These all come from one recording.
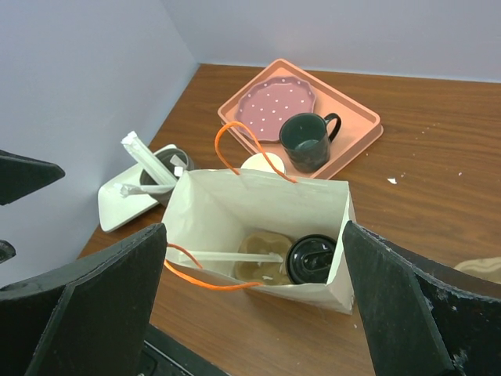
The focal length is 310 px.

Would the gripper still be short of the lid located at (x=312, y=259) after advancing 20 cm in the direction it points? No.
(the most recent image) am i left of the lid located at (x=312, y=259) Yes.
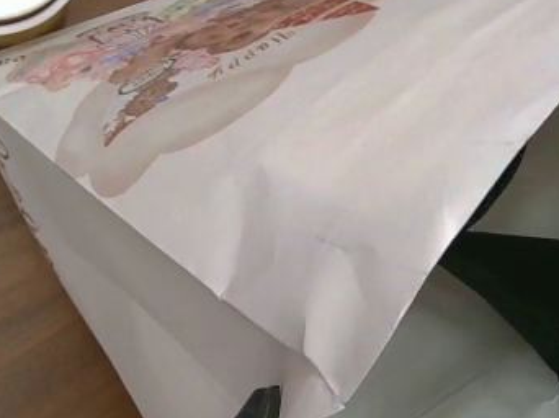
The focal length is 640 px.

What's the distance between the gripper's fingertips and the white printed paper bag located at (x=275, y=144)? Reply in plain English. Distance from the claw tips to the white printed paper bag located at (x=275, y=144) is estimated at 5.8 cm.
